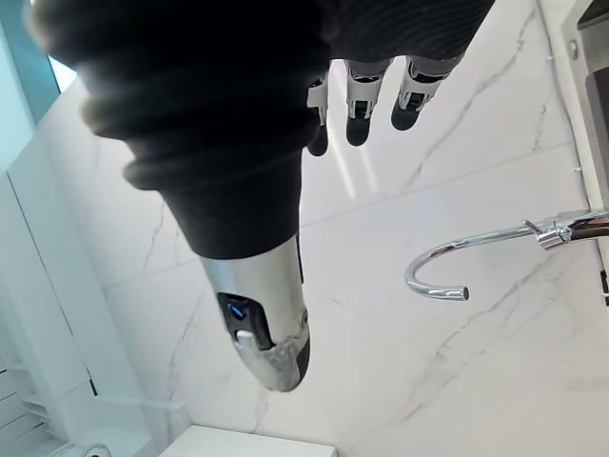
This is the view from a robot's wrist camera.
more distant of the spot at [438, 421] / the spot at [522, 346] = spot at [438, 421]
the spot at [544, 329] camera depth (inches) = 17.3
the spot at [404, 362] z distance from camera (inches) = 21.7
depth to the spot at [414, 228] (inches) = 19.2
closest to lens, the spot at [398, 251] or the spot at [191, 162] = spot at [191, 162]
